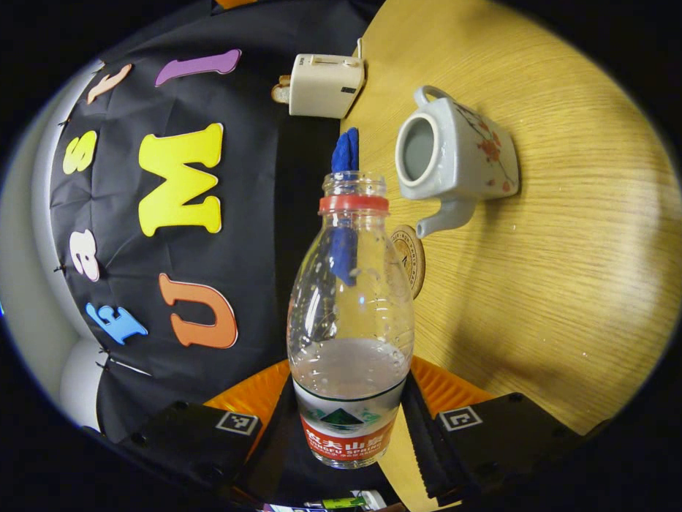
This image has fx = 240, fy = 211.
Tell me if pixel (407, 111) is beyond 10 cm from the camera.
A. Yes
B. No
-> A
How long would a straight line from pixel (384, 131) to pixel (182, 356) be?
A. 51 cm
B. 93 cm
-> B
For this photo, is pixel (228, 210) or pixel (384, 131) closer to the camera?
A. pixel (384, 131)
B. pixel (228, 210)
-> A
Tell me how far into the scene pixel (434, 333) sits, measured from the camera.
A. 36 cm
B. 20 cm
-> B
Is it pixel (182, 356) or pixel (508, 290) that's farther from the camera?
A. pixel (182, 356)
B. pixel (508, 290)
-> A
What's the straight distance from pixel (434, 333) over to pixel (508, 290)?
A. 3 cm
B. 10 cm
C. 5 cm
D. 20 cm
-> B
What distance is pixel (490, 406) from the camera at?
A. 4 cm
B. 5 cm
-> B
